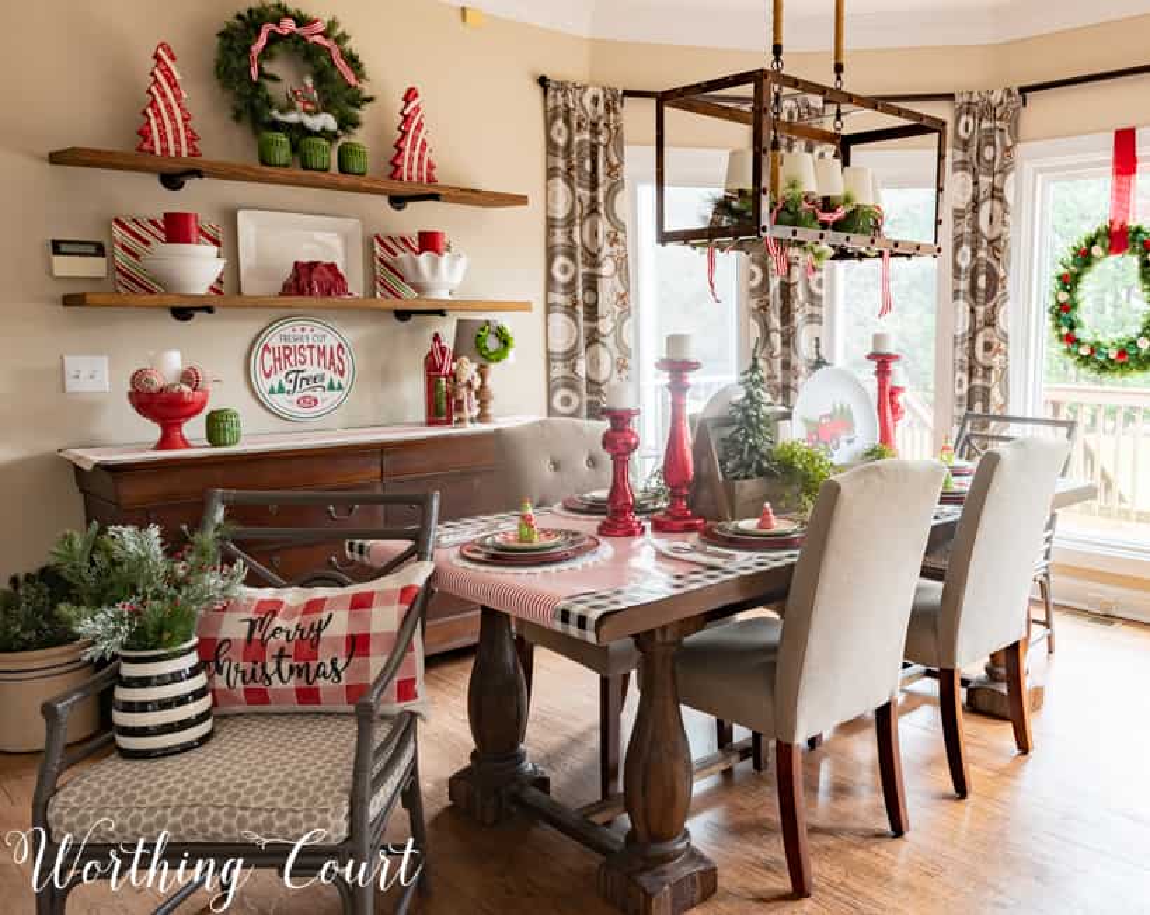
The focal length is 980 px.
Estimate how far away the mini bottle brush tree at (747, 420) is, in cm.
260.2
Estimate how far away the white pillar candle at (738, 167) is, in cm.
253.9
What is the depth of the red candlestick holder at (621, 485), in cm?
251.4
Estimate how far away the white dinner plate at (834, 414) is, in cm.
306.8
